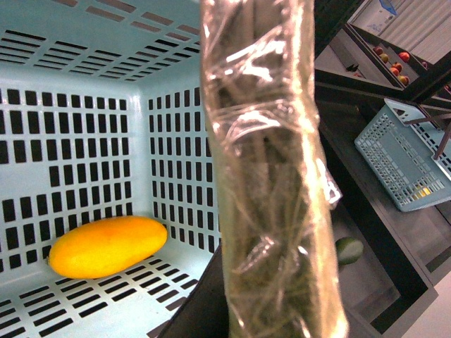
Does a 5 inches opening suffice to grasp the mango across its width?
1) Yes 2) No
1
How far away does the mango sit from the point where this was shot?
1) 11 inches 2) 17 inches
1
